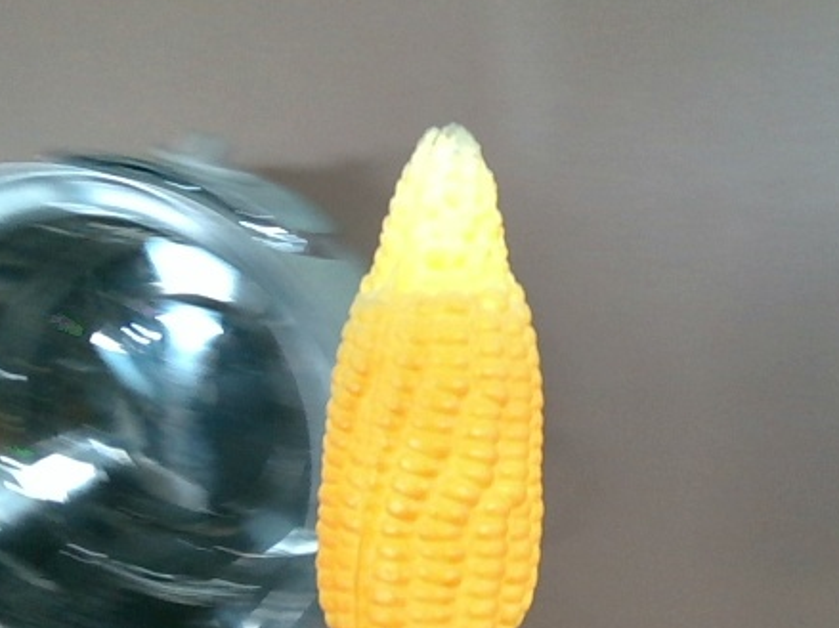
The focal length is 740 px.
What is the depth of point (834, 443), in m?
0.399
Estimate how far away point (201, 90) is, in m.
0.391
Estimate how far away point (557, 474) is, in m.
0.416
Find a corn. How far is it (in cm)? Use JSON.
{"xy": [432, 506], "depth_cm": 15.1}
